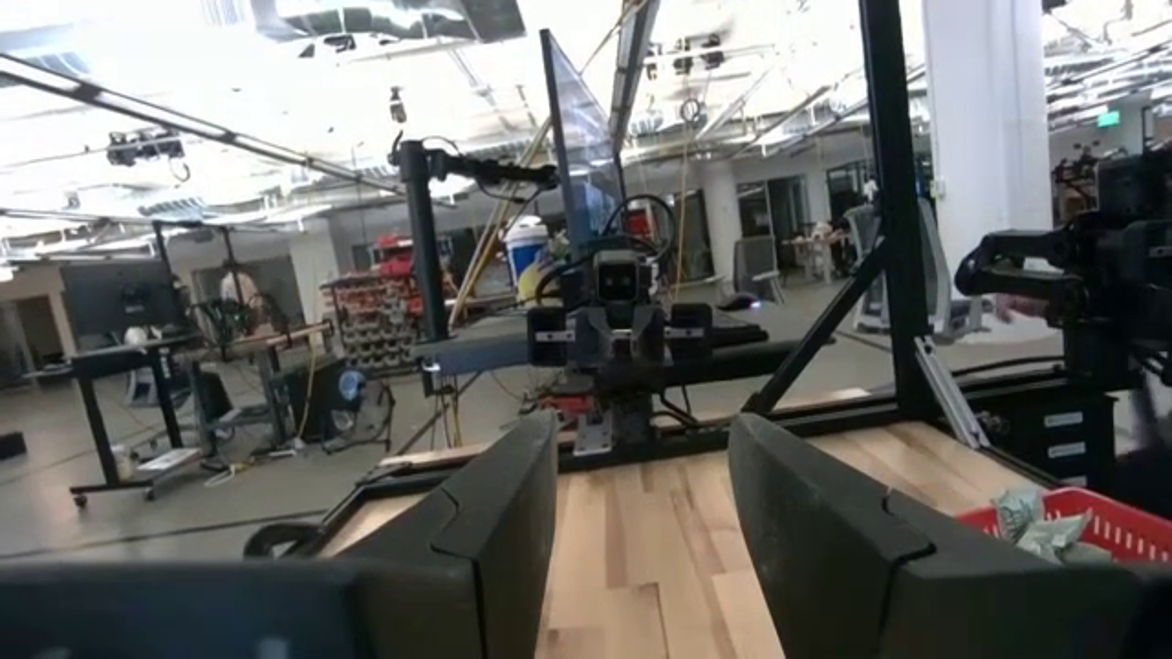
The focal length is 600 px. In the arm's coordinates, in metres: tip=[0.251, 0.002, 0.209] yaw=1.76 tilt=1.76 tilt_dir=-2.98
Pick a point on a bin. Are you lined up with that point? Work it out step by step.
Bin: at (1081, 522)
Where the gripper would land if lowered vertically: below the image
Error right in the image ≈ 0.249 m
Error up in the image ≈ 0.209 m
Image right, in the arm's axes = (cos(yaw), sin(yaw)) = (cos(1.76), sin(1.76)) = (-0.188, 0.982)
Image up, in the arm's axes = (-sin(yaw), cos(yaw)) = (-0.982, -0.188)
Move = error right × image right + error up × image up = 0.249 × (-0.188, 0.982) + 0.209 × (-0.982, -0.188) = (-0.252, 0.205) m
New position = tip + move = (0.251, 0.002) + (-0.252, 0.205) = (-0.001, 0.207) m
Distance to move = √((-0.252)² + 0.205²) = 0.325 m
Lined up (within 0.02 m)? 0.325 ≥ 0.02, so no
